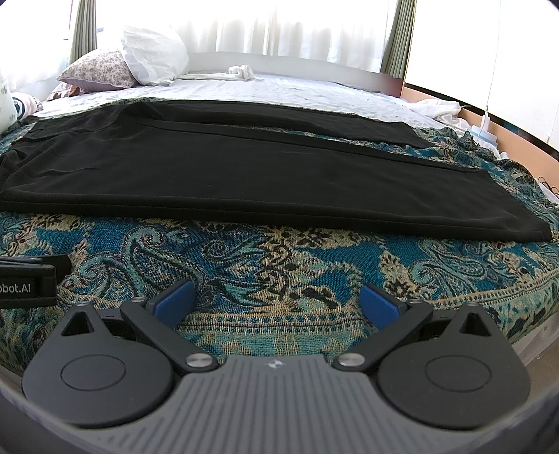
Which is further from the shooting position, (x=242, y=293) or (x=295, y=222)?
(x=295, y=222)

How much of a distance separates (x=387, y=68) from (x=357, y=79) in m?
0.249

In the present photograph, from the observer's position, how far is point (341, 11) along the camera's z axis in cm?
127.7

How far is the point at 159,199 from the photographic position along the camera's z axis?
0.178 meters

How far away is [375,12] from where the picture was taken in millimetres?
1266

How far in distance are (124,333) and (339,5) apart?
1.949 metres

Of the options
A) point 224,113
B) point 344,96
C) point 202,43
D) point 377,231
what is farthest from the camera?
point 202,43

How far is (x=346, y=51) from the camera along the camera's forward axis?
144.9cm

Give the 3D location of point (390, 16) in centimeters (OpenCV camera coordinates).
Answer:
(80.3, -144.6, 126.8)

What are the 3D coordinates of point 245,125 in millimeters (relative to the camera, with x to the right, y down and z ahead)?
(-51, -160, 412)

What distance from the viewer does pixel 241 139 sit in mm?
336

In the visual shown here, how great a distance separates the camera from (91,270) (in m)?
0.130

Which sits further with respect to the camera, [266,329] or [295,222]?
[295,222]

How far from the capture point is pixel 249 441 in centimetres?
3.3

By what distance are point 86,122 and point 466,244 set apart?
583mm

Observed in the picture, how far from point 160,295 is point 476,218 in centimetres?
32.0

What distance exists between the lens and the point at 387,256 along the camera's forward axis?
17.4 centimetres
